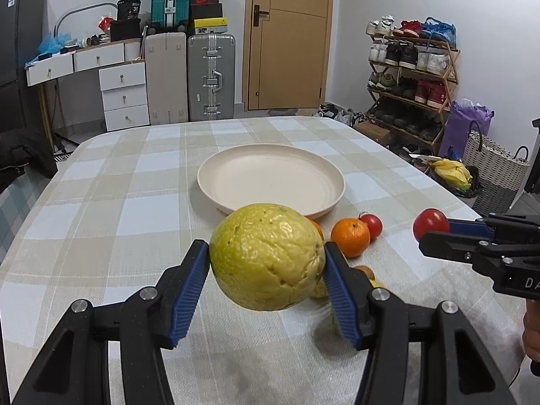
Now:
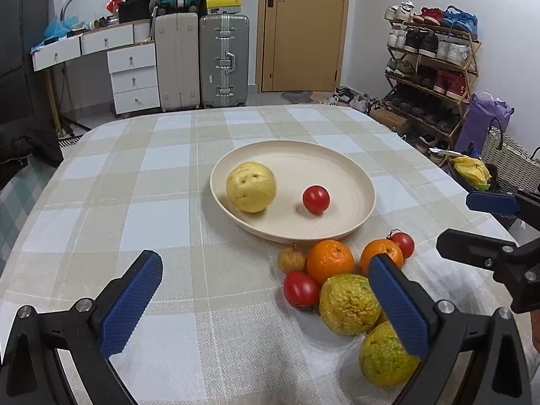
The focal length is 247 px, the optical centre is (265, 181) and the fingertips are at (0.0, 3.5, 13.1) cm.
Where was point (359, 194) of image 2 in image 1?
[331, 186]
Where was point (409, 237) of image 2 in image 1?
[376, 218]
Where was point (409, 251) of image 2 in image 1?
[376, 230]
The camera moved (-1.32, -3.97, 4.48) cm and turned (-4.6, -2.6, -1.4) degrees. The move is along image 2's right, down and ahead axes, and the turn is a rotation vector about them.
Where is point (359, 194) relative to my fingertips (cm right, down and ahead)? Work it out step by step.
Same point in image 1: (331, 186)
Lens distortion: small
Corrected for the turn = (331, 186) rotated by (4.6, 2.6, 1.4) degrees = (343, 168)
Disparity in y = 168 - 194 = -26 px
Pixels from centre = 168 - 181 = -13 px
Depth = (focal length * move down - pixels from centre * move ahead) / disparity = (247 * (-3.97) - (-13) * 4.48) / (-26) = (-980.59 - (-58.24)) / (-26) = -922.35 / (-26) = 35.5 cm
Right of the camera: about 14.3 cm
Down from the camera: about 2.1 cm
Offset = (right, down, depth) - fingertips = (14.3, 2.1, 35.5) - (0.0, 3.5, 13.1) = (14.3, -1.4, 22.4) cm
Between the fingers? no
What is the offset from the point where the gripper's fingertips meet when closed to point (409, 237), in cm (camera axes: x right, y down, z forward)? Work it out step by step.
Same point in image 1: (376, 218)
Lens distortion: too large to triangulate
Estimated depth: about 26.0 cm
Right of the camera: about 17.6 cm
Down from the camera: about 6.9 cm
Offset = (right, down, depth) - fingertips = (17.6, 6.9, 26.0) - (0.0, 3.5, 13.1) = (17.6, 3.4, 12.9) cm
Between the fingers? no
